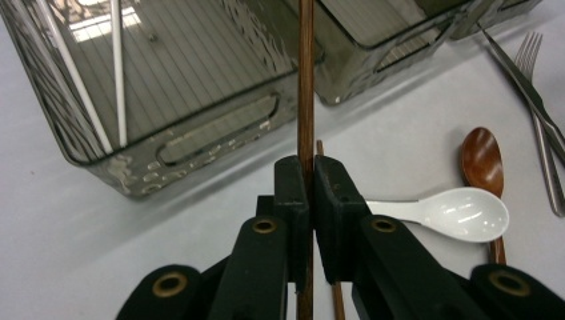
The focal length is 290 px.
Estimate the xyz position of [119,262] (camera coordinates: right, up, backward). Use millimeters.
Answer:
(-107, -67, -189)

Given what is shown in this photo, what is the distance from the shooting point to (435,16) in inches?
8.25

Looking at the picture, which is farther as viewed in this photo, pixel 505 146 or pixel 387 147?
pixel 505 146

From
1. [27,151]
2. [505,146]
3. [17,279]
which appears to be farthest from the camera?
[505,146]

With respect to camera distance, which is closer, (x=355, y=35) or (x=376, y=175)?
(x=376, y=175)

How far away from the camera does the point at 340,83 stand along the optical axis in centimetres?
22.6

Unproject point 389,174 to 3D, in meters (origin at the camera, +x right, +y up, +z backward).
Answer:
(0.091, -0.012, -0.245)

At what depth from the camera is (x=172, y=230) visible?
0.201 m

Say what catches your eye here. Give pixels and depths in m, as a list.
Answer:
- brown wooden spoon (481, 156): 0.243 m
- white spoon (453, 211): 0.232 m
- brown chopstick (305, 80): 0.095 m

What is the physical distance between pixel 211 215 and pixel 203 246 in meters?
0.022

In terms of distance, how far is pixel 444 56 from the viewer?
12.10 inches

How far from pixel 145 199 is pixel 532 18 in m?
0.479

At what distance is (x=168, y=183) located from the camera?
0.205 meters

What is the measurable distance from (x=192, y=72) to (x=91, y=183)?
0.118 metres

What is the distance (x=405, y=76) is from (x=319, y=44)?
4.67 inches

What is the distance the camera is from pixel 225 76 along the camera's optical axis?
9.98 inches

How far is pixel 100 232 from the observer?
0.194 metres

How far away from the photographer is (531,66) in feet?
1.051
